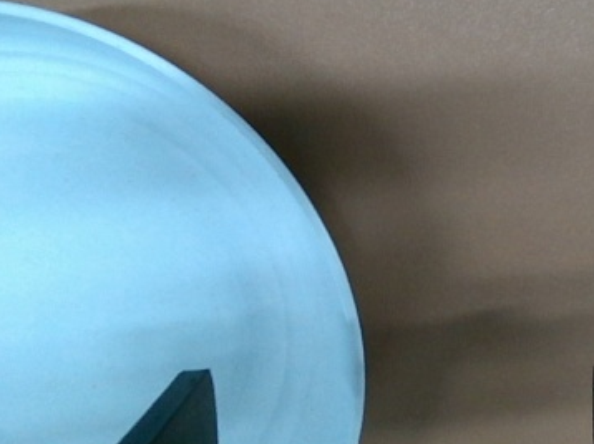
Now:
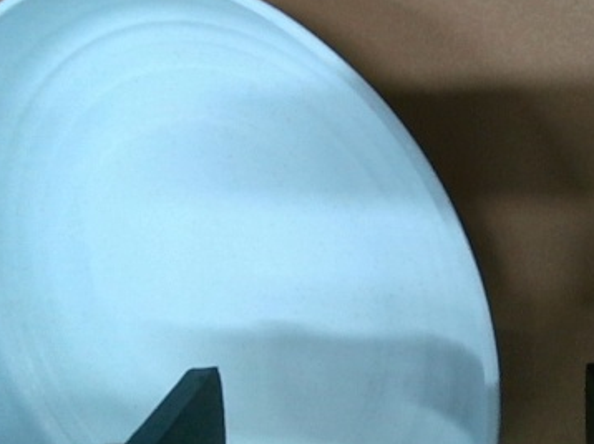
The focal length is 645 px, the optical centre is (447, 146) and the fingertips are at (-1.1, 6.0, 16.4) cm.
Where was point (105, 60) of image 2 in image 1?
out of view
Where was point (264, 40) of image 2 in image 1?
[94, 64]
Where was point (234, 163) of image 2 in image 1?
[70, 185]
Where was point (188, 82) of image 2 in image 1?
[7, 111]
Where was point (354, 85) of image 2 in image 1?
[195, 98]
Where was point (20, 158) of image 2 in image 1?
out of view
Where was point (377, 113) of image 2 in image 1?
[226, 119]
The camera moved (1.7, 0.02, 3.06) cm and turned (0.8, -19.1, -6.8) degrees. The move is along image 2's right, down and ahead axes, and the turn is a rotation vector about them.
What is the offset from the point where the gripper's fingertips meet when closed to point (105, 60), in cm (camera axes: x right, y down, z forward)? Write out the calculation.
In image 1: out of view, so can't triangulate
Estimated depth ~ 19.4 cm
Right of the camera = (x - centre x) * depth / focal length = (105 - 447) * 19.4 / 645 = -10.3 cm
Down from the camera = (y - centre y) * depth / focal length = (60 - 146) * 19.4 / 645 = -2.6 cm
From the fingertips = (right, down, depth) - fingertips = (-10.3, -2.6, 19.4) - (-1.1, 6.0, 16.4) = (-9.2, -8.6, 3.0) cm
Would closing now pinch that exact spot? no
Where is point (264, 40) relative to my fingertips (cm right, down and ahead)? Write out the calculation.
In image 1: (94, 64)
Lens distortion: small
Without the rotation = (94, 64) rotated by (-0.8, 19.1, 6.8) degrees = (348, 57)
Parallax in x = 348 - 264 = 84 px
Pixels from centre = 348 - 447 = -99 px
Depth = (focal length * move right - pixels from centre * move ahead) / parallax = (645 * 1.7 - (-99) * 3.06) / 84 = (1096.5 - (-302.94)) / 84 = 1399.44 / 84 = 16.7 cm
Right of the camera = (x - centre x) * depth / focal length = (264 - 447) * 16.7 / 645 = -4.7 cm
Down from the camera = (y - centre y) * depth / focal length = (40 - 146) * 16.7 / 645 = -2.7 cm
From the fingertips = (right, down, depth) - fingertips = (-4.7, -2.7, 16.7) - (-1.1, 6.0, 16.4) = (-3.6, -8.7, 0.3) cm
Would closing now pinch that exact spot? no
